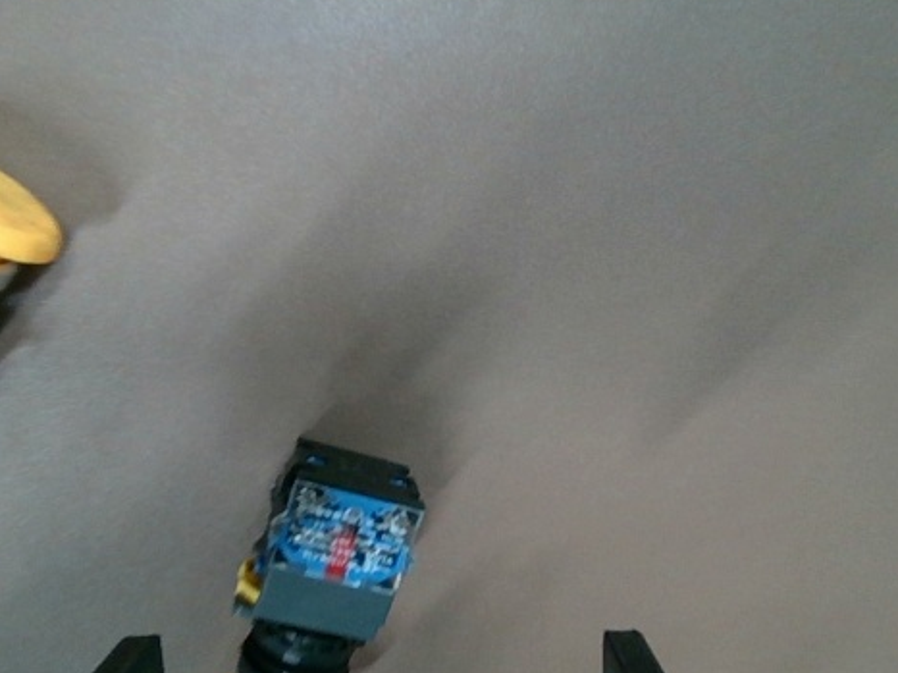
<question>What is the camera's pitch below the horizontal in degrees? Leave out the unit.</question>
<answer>73</answer>
